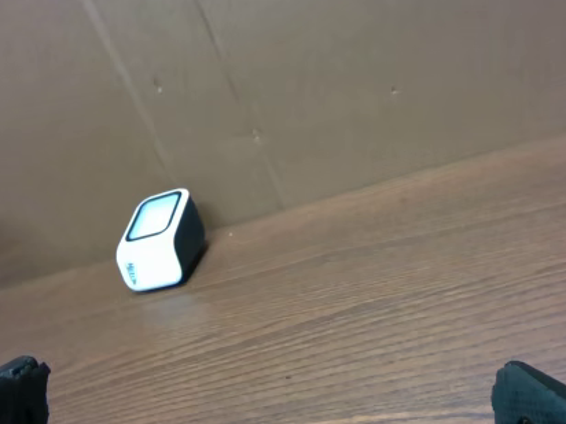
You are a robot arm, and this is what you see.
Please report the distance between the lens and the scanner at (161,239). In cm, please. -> 55.5 centimetres
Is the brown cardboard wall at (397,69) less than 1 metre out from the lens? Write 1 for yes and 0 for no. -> 1
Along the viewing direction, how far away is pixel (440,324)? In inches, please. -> 13.7 inches
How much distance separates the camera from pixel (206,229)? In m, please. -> 0.700 metres
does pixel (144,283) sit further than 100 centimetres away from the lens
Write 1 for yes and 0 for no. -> 0
